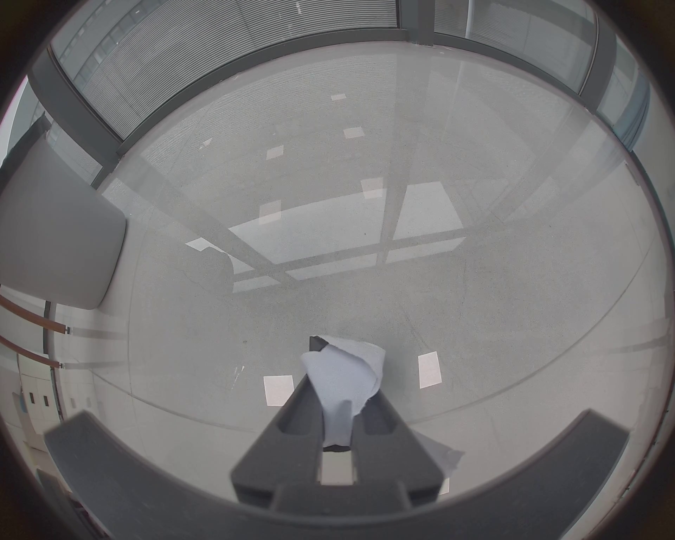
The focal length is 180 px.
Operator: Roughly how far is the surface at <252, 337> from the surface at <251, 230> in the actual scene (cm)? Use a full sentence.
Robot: The estimated distance from the surface at <251, 230> to the surface at <252, 337> is 8.2 cm.
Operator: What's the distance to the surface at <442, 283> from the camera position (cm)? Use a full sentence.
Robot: The camera is separated from the surface at <442, 283> by 10.7 cm.
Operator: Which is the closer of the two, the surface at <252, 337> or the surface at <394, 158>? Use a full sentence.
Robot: Between the surface at <394, 158> and the surface at <252, 337>, the nearer to the camera turns out to be the surface at <252, 337>.
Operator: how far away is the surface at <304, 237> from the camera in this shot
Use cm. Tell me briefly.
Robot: The surface at <304, 237> sits 12.7 cm from the camera.
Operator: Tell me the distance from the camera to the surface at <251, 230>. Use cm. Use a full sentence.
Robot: The distance from the camera to the surface at <251, 230> is 13.7 cm.
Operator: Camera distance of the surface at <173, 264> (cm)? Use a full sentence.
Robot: The distance between the lens and the surface at <173, 264> is 14.0 cm.
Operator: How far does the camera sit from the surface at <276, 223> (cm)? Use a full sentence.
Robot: The surface at <276, 223> appears at a camera distance of 13.5 cm.
